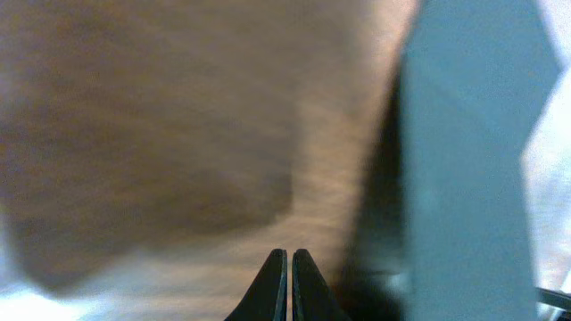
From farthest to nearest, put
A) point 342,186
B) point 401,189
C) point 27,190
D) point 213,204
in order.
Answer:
point 401,189
point 342,186
point 213,204
point 27,190

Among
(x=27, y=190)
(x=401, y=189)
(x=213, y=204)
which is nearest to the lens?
(x=27, y=190)

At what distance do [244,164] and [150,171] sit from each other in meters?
0.028

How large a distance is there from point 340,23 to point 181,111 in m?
0.062

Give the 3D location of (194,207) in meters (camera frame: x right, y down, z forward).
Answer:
(-0.029, 0.014, 0.089)

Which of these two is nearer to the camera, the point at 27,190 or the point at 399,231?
the point at 27,190

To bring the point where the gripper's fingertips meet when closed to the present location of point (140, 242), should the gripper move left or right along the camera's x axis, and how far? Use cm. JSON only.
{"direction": "left", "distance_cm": 4.1}

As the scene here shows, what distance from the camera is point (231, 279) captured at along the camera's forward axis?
0.107 metres

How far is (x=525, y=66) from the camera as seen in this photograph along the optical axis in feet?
0.627

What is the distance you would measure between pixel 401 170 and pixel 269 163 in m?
0.080

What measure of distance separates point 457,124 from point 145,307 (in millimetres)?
162

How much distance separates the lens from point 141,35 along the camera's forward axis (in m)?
0.067

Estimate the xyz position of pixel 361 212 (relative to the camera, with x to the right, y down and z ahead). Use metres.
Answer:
(0.036, 0.025, 0.139)

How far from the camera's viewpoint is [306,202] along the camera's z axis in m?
0.117

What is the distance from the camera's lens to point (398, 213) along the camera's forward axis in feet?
0.519

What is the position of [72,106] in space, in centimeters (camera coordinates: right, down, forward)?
(-4.8, -1.2, 6.4)

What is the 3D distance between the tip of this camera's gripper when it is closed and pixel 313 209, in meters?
0.031

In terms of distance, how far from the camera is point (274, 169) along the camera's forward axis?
102 millimetres

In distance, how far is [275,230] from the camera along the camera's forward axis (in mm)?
112

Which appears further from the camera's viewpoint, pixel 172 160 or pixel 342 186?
pixel 342 186

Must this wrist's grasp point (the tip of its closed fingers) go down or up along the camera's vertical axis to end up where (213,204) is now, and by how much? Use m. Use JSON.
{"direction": "up", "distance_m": 0.020}

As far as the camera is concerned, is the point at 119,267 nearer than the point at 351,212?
Yes

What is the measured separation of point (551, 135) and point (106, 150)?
0.353 metres

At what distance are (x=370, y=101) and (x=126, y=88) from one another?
89 millimetres

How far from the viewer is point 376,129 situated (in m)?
0.128

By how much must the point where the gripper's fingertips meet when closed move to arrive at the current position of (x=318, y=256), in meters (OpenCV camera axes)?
(0.015, 0.009, 0.036)

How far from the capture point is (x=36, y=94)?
60mm
